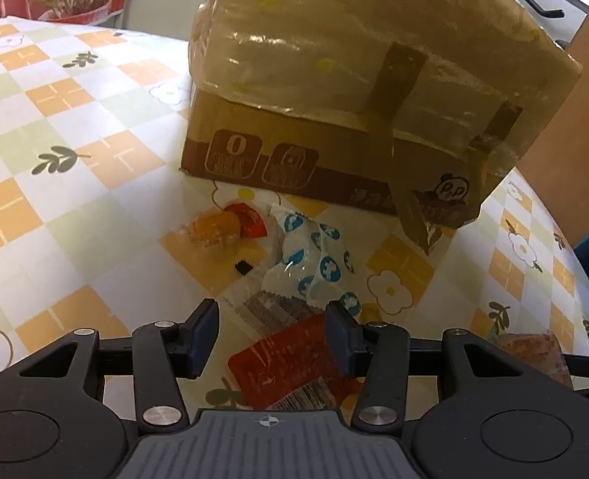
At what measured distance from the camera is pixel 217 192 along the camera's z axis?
27.3 centimetres

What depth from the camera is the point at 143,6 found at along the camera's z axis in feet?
4.253

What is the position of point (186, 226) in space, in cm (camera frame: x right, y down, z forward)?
(-7.3, -0.8, 24.3)

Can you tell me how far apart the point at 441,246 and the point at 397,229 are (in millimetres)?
53

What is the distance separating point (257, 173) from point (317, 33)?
11.8 centimetres

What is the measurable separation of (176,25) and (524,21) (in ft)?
5.411

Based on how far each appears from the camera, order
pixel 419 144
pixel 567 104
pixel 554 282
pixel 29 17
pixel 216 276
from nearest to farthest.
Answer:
pixel 216 276 → pixel 419 144 → pixel 554 282 → pixel 567 104 → pixel 29 17

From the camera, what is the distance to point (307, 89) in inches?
8.49

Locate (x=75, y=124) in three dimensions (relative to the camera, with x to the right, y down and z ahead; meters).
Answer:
(-0.186, -0.097, 0.260)

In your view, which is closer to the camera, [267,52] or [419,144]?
[267,52]

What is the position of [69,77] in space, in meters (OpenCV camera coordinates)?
(-0.228, -0.163, 0.294)

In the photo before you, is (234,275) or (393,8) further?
(234,275)

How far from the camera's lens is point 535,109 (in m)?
0.245

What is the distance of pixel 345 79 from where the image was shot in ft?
0.696

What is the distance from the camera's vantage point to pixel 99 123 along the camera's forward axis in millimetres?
271

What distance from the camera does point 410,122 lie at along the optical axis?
0.244 m

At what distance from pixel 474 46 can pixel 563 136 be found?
526 millimetres

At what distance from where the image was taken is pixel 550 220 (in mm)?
512

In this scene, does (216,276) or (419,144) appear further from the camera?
(419,144)

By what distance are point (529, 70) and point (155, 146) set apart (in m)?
0.304

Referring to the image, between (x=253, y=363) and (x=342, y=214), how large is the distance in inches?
6.30

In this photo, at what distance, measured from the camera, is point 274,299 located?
0.758 feet

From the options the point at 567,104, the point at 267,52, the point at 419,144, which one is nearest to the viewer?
the point at 267,52
